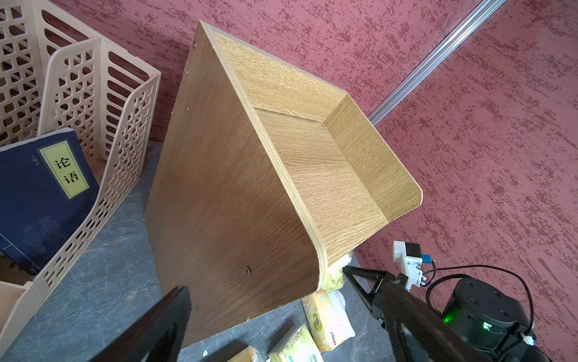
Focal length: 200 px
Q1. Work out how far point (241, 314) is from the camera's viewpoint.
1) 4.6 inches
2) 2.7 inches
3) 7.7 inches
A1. 3

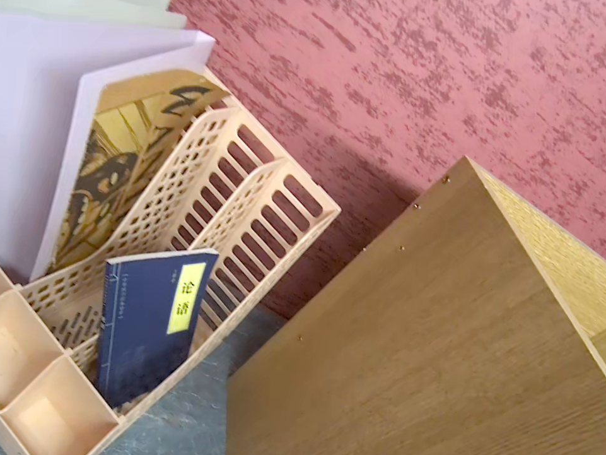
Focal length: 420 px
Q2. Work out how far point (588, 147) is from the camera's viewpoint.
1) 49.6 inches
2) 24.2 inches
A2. 2

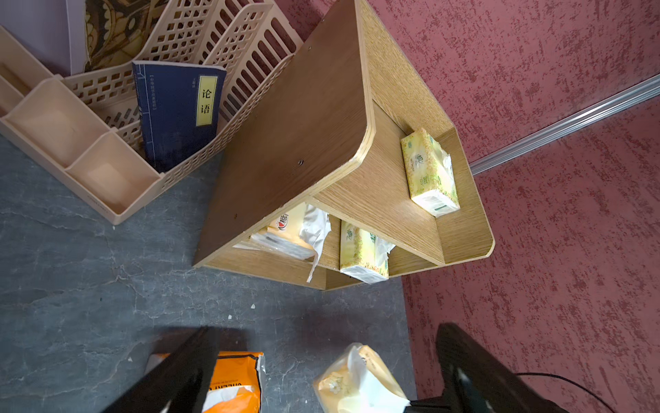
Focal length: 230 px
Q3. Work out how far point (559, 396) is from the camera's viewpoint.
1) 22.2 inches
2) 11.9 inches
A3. 1

